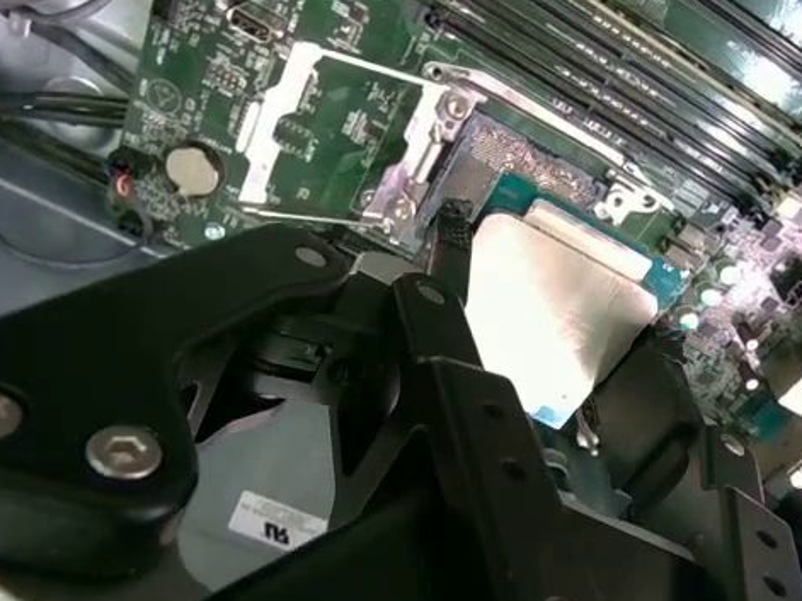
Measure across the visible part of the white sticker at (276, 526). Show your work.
Real span ≈ 1.3 cm
Endpoints: (270, 544), (285, 505)
Span in the image = √((285 - 270)² + (544 - 505)²) = 42 px
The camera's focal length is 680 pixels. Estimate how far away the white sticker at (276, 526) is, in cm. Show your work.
Depth = focal length × real span / span in the image = 680 × 1.3 / 42 = 21.0 cm
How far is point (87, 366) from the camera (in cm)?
6.7
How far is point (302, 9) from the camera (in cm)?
23.2
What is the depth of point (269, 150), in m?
0.217
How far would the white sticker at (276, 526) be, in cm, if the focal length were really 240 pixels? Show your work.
Depth = focal length × real span / span in the image = 240 × 1.3 / 42 = 7.4 cm
